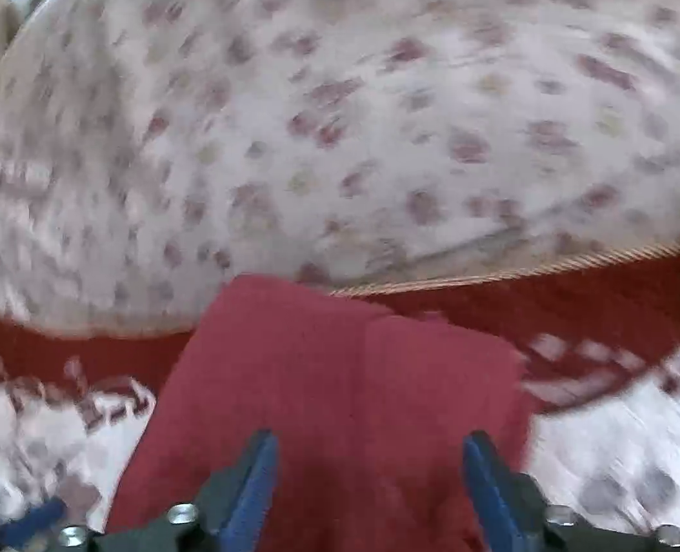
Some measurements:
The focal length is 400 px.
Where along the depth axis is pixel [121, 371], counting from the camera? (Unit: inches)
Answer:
15.2in
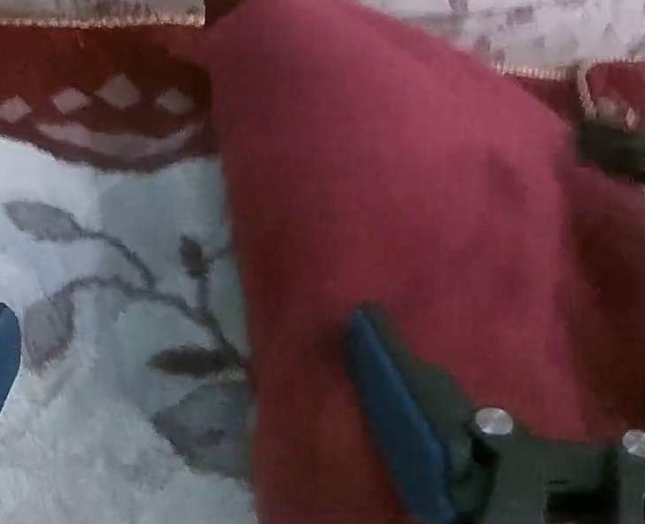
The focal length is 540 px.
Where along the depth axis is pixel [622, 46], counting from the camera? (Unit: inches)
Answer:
19.2in
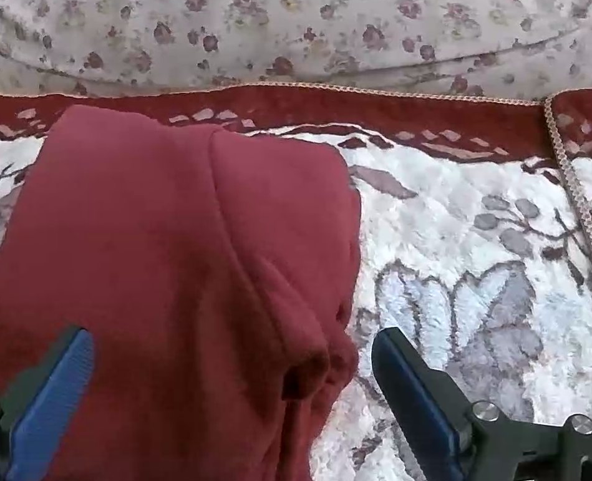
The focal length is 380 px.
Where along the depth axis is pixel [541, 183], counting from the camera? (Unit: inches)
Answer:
12.4in
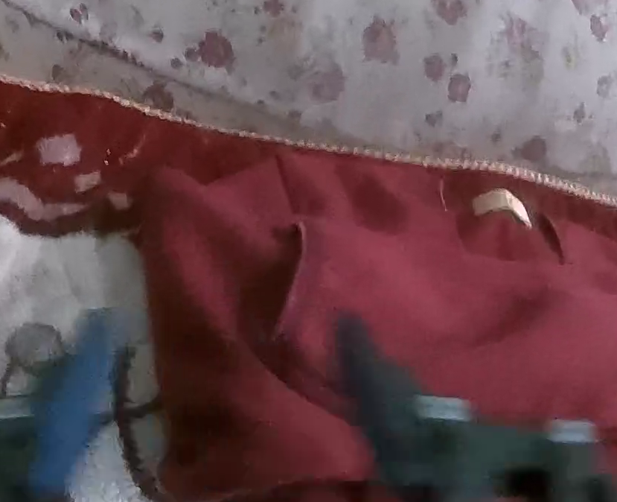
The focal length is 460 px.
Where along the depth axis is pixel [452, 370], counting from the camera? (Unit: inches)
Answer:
6.1in
